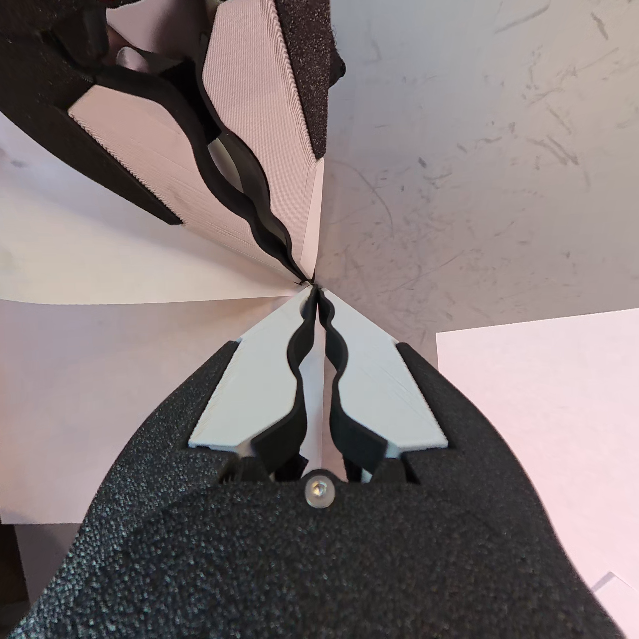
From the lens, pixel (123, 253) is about 15 cm away.
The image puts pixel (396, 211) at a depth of 15 cm.
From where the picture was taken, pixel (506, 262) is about 15 cm away.
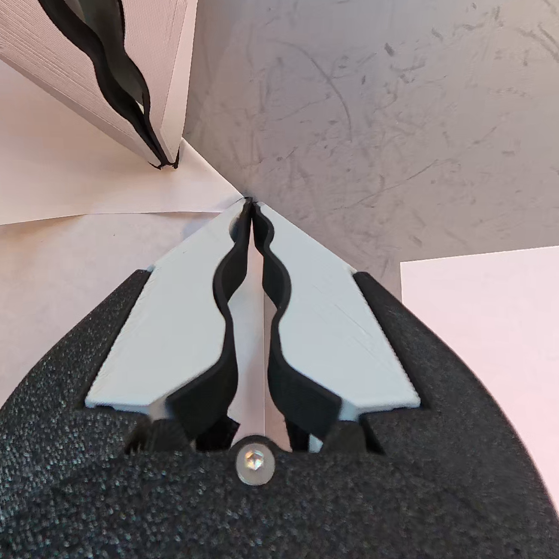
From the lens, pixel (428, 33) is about 14 cm away.
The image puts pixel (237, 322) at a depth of 16 cm.
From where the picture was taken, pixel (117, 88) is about 11 cm away.
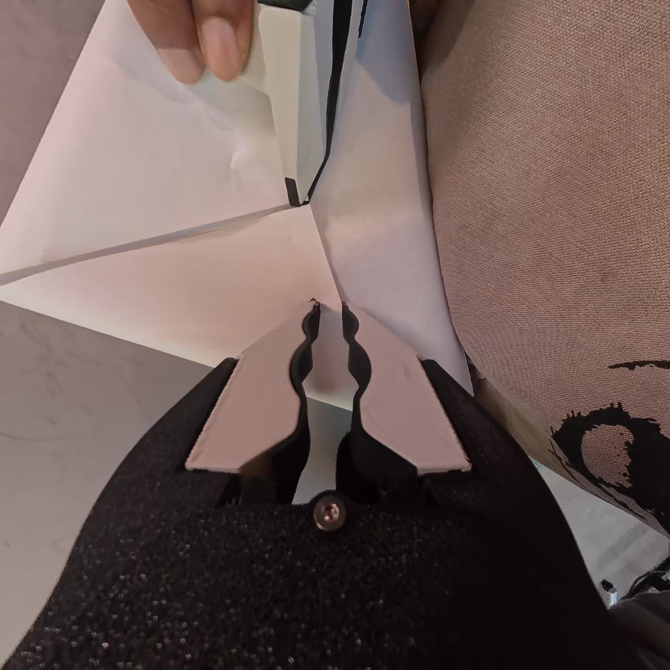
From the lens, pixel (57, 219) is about 11 cm away.
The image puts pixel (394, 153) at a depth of 15 cm.
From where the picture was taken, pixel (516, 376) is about 16 cm away.
